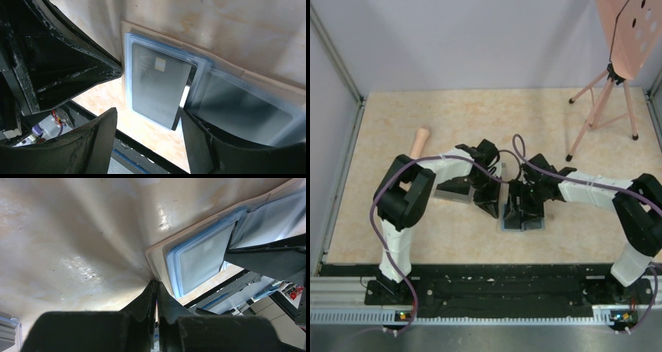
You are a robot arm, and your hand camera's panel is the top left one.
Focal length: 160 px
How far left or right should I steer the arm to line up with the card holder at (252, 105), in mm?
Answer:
75 mm right
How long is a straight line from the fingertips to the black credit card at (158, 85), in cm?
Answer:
2.5 cm
